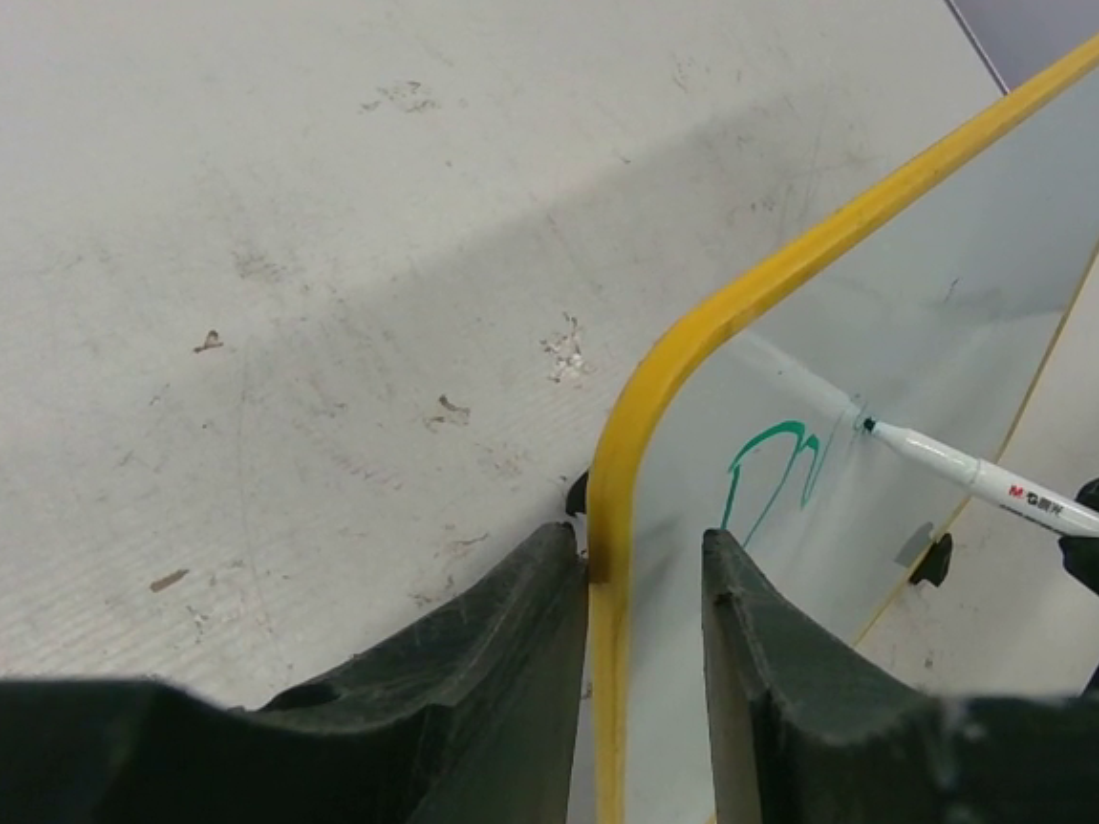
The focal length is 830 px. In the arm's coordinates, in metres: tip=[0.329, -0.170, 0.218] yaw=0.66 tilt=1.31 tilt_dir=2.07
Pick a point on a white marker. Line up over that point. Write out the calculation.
White marker: at (1027, 499)
Where the gripper would land: (638, 542)
Offset right in the picture ≈ 0.120 m
Offset up in the picture ≈ 0.029 m
Picture right, in the arm's axes = (cos(yaw), sin(yaw)) = (cos(0.66), sin(0.66)) = (0.790, 0.613)
Picture up, in the arm's axes = (-sin(yaw), cos(yaw)) = (-0.613, 0.790)
Move = offset right · picture right + offset up · picture up = 0.120 · (0.790, 0.613) + 0.029 · (-0.613, 0.790) = (0.077, 0.096) m
Target = tip + move = (0.329, -0.170) + (0.077, 0.096) = (0.406, -0.074) m
Length of the move = √(0.077² + 0.096²) = 0.123 m
Lined up to begin with (within 0.02 m)? 0.123 ≥ 0.02, so no
